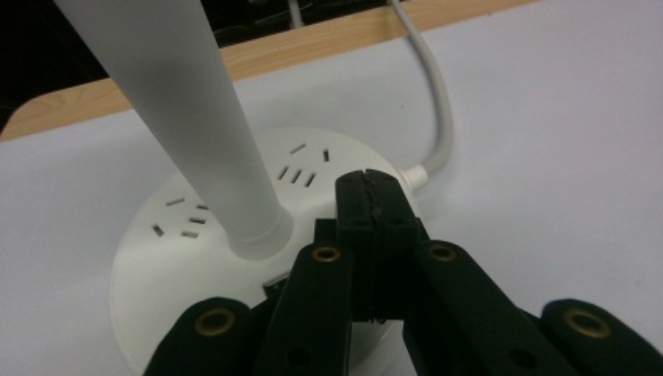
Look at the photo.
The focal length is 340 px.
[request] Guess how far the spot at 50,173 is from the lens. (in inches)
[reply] 8.2in
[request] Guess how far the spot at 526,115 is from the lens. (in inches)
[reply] 7.3in
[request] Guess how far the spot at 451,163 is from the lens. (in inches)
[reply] 6.8in
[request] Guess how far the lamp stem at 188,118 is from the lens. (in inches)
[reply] 3.0in
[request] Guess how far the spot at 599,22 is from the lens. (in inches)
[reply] 9.1in
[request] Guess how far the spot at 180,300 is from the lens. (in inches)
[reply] 4.5in
